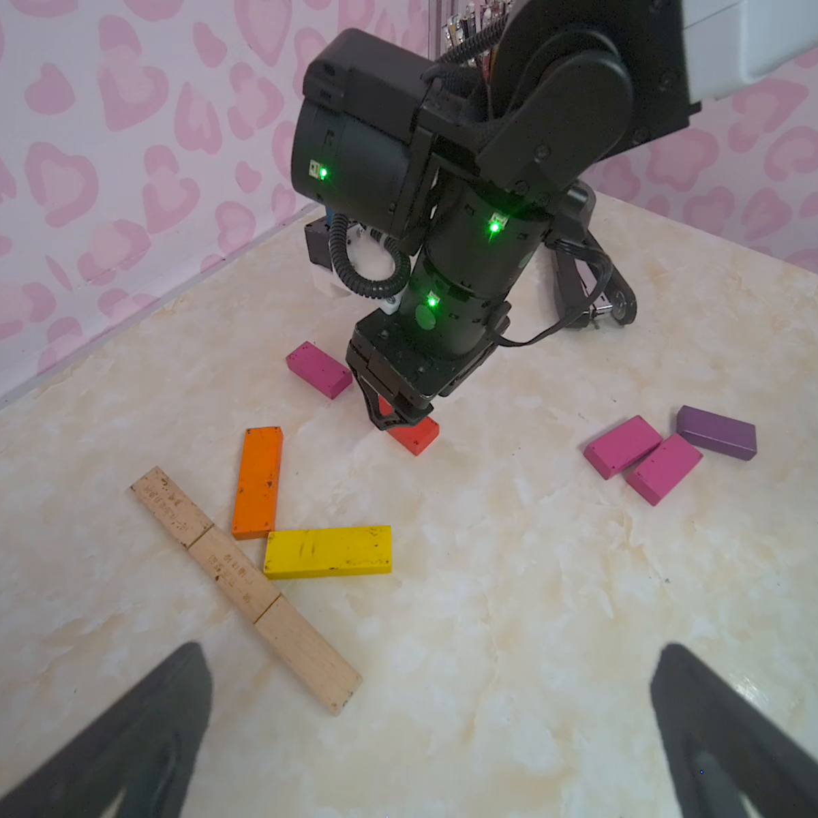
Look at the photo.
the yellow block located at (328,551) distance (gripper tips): 9.9 in.
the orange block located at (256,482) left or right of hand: Left.
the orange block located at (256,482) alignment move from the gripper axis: Left: 5.4 in, then down: 5.0 in.
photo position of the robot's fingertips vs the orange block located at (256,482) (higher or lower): Lower.
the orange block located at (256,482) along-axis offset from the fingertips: 9.3 in.
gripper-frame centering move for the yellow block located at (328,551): Left: 2.9 in, then down: 5.9 in.
